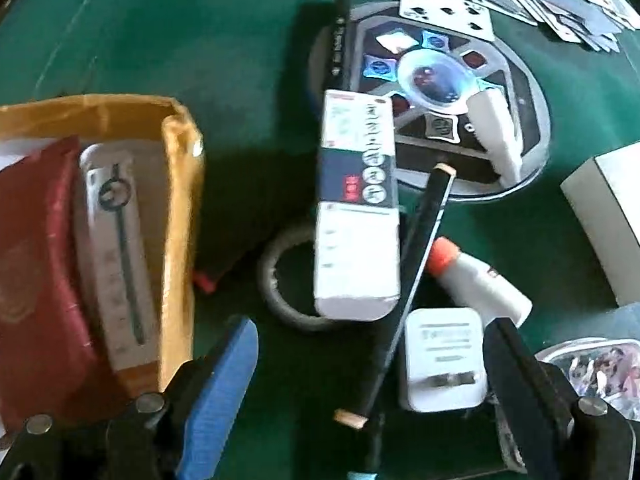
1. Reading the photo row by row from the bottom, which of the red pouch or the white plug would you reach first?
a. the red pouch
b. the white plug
a.
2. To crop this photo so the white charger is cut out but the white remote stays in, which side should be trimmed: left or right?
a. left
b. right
b.
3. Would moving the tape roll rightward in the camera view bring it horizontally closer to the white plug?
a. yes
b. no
a.
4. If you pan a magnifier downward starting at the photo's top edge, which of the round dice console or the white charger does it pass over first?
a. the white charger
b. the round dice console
b.
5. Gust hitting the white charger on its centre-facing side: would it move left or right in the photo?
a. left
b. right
b.
